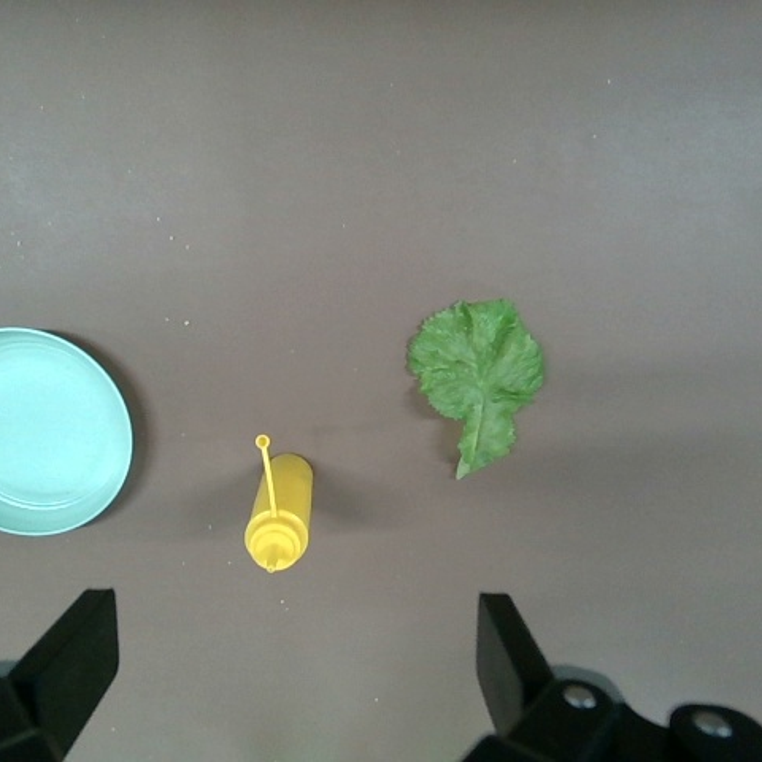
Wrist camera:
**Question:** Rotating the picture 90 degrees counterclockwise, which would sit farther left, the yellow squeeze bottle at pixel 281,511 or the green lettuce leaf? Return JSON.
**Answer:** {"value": "the green lettuce leaf"}

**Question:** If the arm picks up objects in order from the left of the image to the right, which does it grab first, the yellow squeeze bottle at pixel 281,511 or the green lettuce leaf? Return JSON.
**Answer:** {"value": "the yellow squeeze bottle"}

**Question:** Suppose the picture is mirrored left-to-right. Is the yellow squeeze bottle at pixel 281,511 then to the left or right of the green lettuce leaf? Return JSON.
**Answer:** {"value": "right"}

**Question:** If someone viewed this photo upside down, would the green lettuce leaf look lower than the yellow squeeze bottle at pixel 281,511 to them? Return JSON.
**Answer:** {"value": "yes"}

